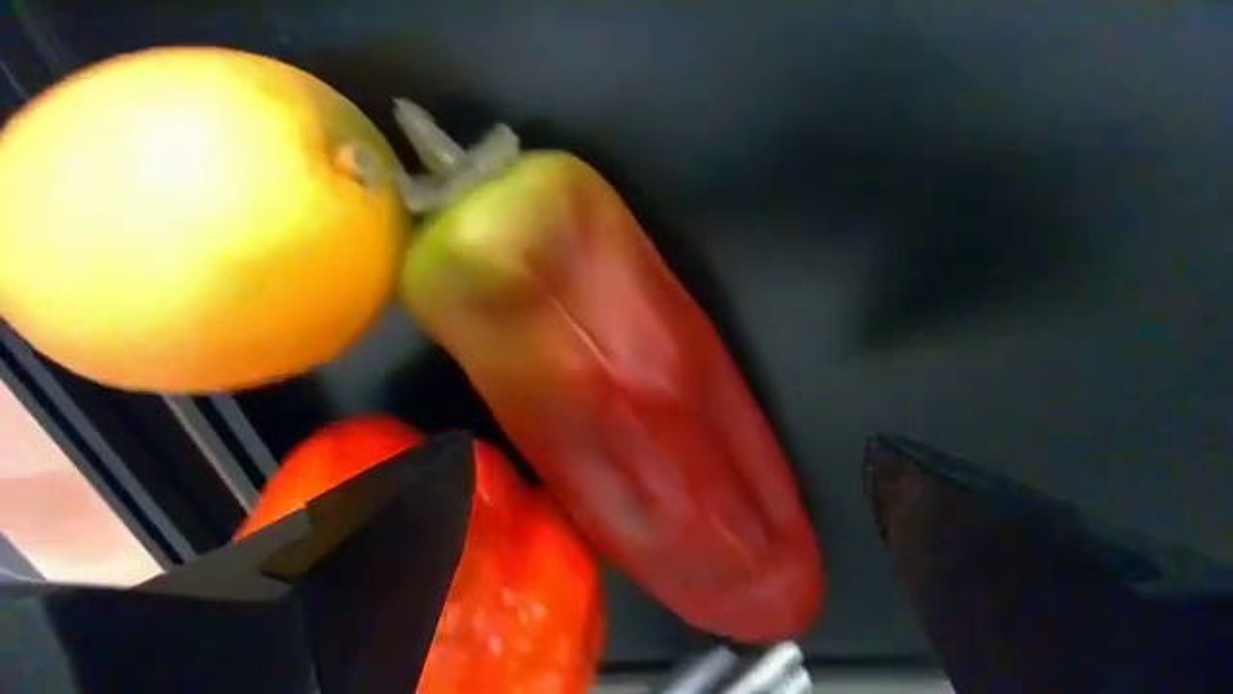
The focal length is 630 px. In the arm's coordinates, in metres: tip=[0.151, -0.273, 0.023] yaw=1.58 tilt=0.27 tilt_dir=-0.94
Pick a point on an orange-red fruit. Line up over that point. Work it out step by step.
Orange-red fruit: at (513, 567)
Going straight down, the gripper lands at: (685, 431)
Error right in the picture ~ -0.032 m
Error up in the picture ~ -0.031 m
Picture right, in the arm's axes = (cos(yaw), sin(yaw)) = (cos(1.58), sin(1.58)) = (-0.009, 1.000)
Picture up, in the arm's axes = (-sin(yaw), cos(yaw)) = (-1.000, -0.009)
Move = error right * picture right + error up * picture up = -0.032 * (-0.009, 1.000) + (-0.031) * (-1.000, -0.009) = (0.031, -0.032) m
Goal = tip + move = (0.151, -0.273) + (0.031, -0.032) = (0.182, -0.305) m
Length of the move = sqrt(0.031**2 + (-0.032)**2) = 0.045 m
Lined up before the move (within 0.02 m)? 0.045 >= 0.02, so no
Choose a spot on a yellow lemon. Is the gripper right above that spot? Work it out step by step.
Yellow lemon: at (193, 213)
Going straight down, the gripper lands at: (685, 431)
Error right in the picture ~ -0.073 m
Error up in the picture ~ 0.044 m
Picture right, in the arm's axes = (cos(yaw), sin(yaw)) = (cos(1.58), sin(1.58)) = (-0.009, 1.000)
Picture up, in the arm's axes = (-sin(yaw), cos(yaw)) = (-1.000, -0.009)
Move = error right * picture right + error up * picture up = -0.073 * (-0.009, 1.000) + 0.044 * (-1.000, -0.009) = (-0.043, -0.073) m
Goal = tip + move = (0.151, -0.273) + (-0.043, -0.073) = (0.108, -0.346) m
Length of the move = sqrt((-0.043)**2 + (-0.073)**2) = 0.085 m
Lined up (within 0.02 m)? 0.085 >= 0.02, so no
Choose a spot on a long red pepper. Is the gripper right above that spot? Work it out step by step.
Long red pepper: at (607, 394)
Going straight down, the gripper lands at: (685, 431)
Error right in the picture ~ -0.014 m
Error up in the picture ~ 0.008 m
Picture right, in the arm's axes = (cos(yaw), sin(yaw)) = (cos(1.58), sin(1.58)) = (-0.009, 1.000)
Picture up, in the arm's axes = (-sin(yaw), cos(yaw)) = (-1.000, -0.009)
Move = error right * picture right + error up * picture up = -0.014 * (-0.009, 1.000) + 0.008 * (-1.000, -0.009) = (-0.008, -0.014) m
Goal = tip + move = (0.151, -0.273) + (-0.008, -0.014) = (0.143, -0.287) m
Length of the move = sqrt((-0.008)**2 + (-0.014)**2) = 0.016 m
Lined up (within 0.02 m)? 0.016 < 0.02, so yes
